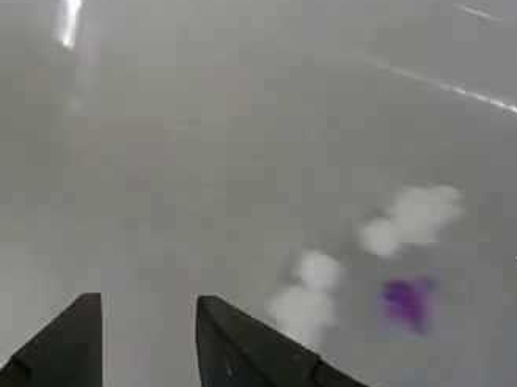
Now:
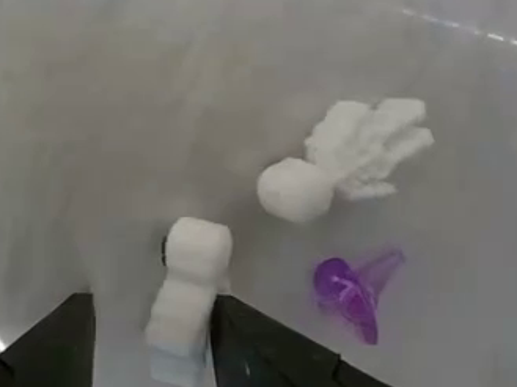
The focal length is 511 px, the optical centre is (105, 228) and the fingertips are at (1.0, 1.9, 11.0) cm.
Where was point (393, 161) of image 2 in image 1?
[434, 223]
